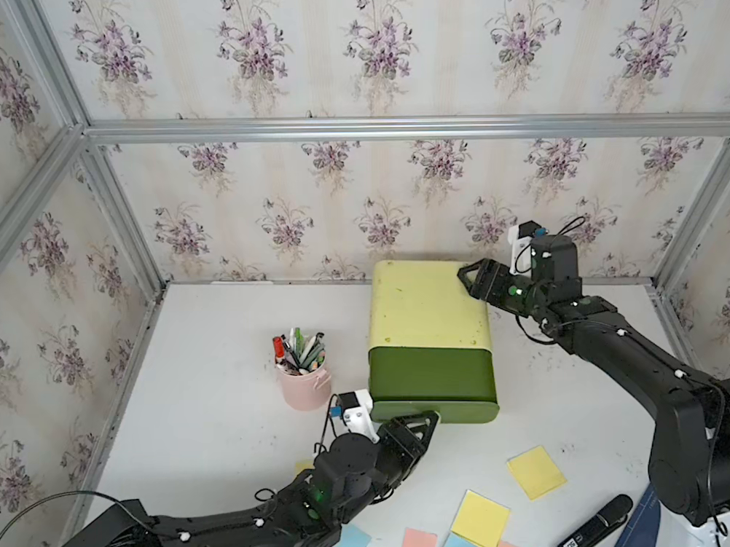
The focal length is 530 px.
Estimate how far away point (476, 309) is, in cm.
87.9
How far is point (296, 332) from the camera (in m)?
0.97
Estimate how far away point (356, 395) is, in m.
0.78
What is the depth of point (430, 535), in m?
0.87
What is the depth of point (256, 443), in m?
0.97
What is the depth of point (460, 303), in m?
0.90
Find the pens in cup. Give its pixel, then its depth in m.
(294, 352), 0.981 m
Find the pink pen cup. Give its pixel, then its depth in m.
(309, 390), 0.962 m
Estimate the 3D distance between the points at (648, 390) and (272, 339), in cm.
61.2
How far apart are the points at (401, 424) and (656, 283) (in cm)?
84.4
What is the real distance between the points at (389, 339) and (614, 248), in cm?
67.5
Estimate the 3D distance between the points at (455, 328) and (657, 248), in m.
0.65
